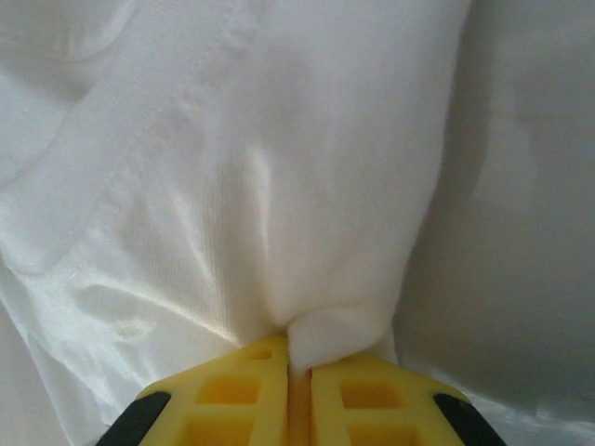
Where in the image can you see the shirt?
(232, 186)

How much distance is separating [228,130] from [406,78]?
5.3cm

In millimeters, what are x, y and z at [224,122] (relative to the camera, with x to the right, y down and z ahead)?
(-21, -30, 108)

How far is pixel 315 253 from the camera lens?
0.088m

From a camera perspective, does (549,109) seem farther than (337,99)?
No

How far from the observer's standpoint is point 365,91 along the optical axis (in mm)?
81

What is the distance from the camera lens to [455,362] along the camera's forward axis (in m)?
0.086

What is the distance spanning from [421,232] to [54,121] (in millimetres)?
174

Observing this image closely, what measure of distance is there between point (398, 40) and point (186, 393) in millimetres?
80

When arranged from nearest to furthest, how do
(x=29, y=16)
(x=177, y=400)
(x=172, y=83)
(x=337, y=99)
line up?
(x=177, y=400), (x=337, y=99), (x=172, y=83), (x=29, y=16)

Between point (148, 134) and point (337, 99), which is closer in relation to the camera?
point (337, 99)

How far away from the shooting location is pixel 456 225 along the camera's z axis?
0.258ft

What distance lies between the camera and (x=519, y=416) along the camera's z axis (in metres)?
0.080

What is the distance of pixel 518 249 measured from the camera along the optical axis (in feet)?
0.239

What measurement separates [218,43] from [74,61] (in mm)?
85

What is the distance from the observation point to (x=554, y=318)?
72 millimetres

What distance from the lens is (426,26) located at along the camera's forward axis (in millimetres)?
72

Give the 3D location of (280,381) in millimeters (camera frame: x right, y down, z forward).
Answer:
(-3, 30, 68)
